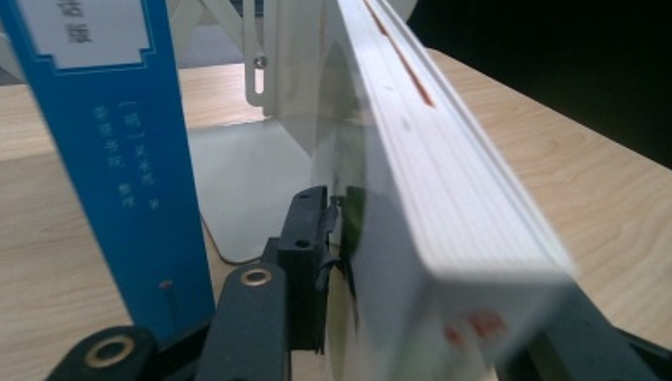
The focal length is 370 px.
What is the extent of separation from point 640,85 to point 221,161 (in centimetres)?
89.2

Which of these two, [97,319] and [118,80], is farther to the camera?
[97,319]

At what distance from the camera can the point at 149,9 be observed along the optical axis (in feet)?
0.245

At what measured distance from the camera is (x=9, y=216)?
0.195 meters

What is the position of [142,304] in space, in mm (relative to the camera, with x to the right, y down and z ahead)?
(-64, 37, 121)

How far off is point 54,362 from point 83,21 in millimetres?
136

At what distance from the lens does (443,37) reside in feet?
4.602

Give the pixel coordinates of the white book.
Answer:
[436,181]

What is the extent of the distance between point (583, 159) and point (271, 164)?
269 mm

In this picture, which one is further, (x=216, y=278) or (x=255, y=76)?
(x=255, y=76)

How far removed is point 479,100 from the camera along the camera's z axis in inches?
15.60

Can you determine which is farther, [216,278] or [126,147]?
[216,278]

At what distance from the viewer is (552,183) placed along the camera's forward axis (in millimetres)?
288

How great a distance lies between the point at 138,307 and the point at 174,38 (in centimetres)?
19.0

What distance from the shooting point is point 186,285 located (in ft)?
0.416

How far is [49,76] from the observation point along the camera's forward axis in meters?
0.073

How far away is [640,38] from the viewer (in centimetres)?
76.6

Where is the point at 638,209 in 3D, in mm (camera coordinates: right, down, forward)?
(225, 14, 275)
